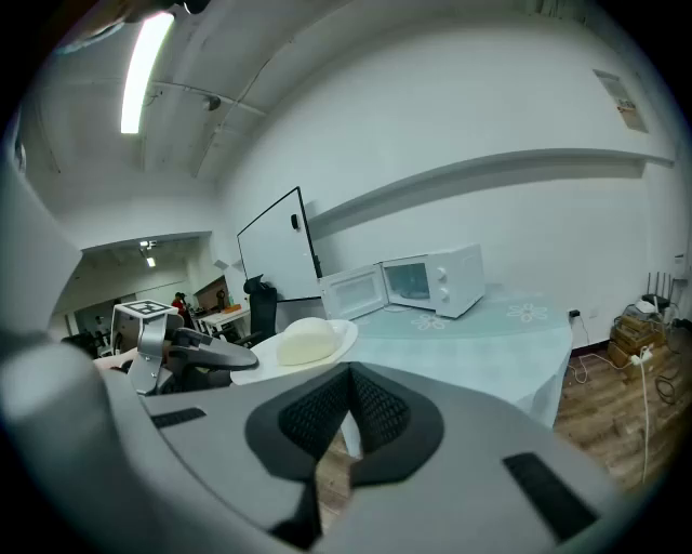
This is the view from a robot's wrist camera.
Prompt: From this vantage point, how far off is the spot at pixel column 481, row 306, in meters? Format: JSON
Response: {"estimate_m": 0.577}

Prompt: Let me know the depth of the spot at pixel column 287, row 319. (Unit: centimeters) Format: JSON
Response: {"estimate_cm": 209.0}

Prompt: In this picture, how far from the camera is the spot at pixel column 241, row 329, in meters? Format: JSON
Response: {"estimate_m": 2.661}

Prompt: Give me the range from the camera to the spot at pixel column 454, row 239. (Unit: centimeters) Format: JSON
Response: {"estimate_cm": 98.4}

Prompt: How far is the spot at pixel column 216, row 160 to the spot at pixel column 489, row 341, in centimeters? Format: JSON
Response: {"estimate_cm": 370.9}

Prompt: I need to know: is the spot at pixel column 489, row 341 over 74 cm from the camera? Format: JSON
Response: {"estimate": false}

